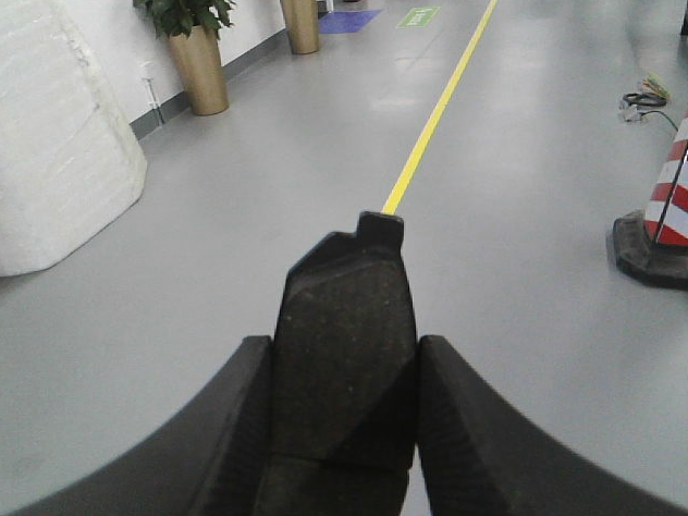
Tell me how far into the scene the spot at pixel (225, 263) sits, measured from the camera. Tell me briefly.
The spot at pixel (225, 263) sits 6.6 feet from the camera.
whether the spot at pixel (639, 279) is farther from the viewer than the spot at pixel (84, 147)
Nope.
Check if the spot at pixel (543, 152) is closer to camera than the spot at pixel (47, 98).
Nope.
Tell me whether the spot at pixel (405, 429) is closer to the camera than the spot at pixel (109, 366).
Yep.
